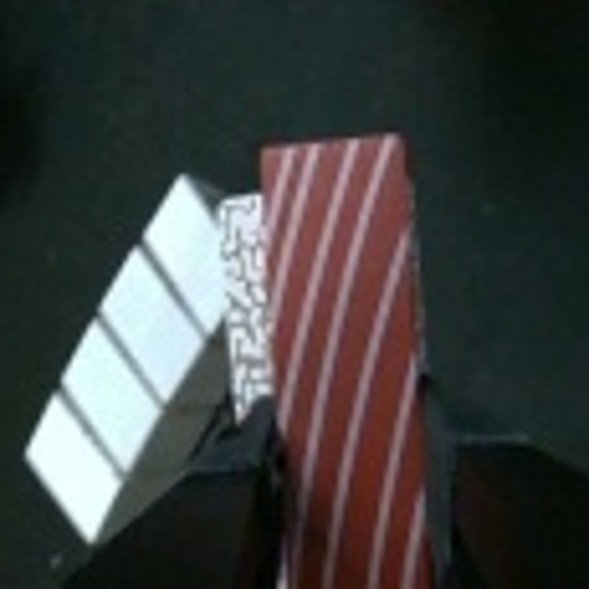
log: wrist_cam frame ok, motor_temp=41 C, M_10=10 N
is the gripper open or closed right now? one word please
closed
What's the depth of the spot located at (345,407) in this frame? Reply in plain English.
The z-distance from the camera to the spot located at (345,407) is 126mm.
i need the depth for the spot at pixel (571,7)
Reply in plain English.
In camera coordinates, the spot at pixel (571,7) has a depth of 246mm.
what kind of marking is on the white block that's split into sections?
dark straight lines across it
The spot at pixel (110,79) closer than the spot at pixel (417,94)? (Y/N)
N
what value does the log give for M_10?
the log gives M_10 as 10 N.
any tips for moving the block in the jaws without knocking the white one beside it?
lift it slowly, straight up
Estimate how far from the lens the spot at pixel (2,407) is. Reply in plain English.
The camera is separated from the spot at pixel (2,407) by 317mm.
